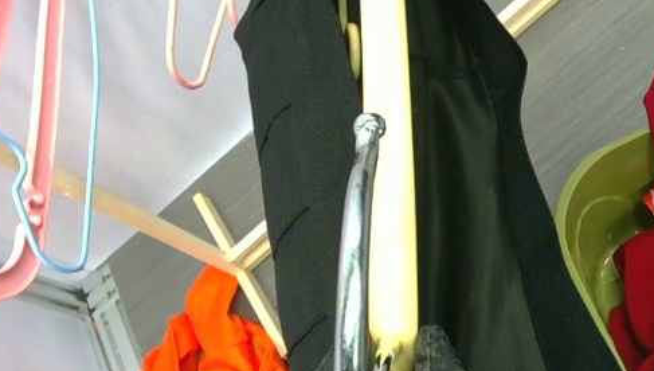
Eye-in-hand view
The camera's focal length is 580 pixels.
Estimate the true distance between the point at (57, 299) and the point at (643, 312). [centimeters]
77.5 centimeters

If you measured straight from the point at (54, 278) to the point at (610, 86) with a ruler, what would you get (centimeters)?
78.0 centimeters

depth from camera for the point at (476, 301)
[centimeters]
20.3 centimeters

